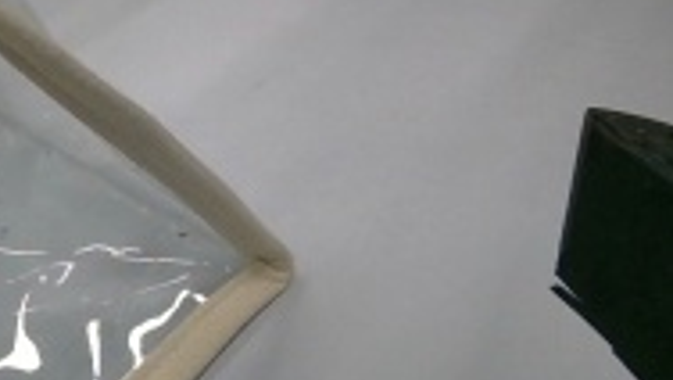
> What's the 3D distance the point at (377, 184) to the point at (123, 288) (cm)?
7.5 cm
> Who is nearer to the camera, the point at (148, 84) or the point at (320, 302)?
The point at (320, 302)
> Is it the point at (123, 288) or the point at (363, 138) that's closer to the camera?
The point at (123, 288)
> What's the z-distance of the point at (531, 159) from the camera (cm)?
22.5 cm
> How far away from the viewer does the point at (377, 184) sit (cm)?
22.1 cm
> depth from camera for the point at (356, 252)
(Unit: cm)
20.4 cm
